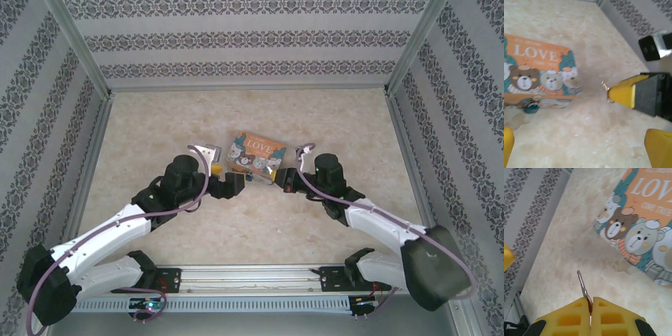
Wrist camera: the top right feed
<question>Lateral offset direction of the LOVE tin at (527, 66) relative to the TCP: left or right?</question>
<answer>left</answer>
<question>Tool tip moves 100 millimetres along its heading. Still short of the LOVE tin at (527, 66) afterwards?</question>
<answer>Yes.</answer>
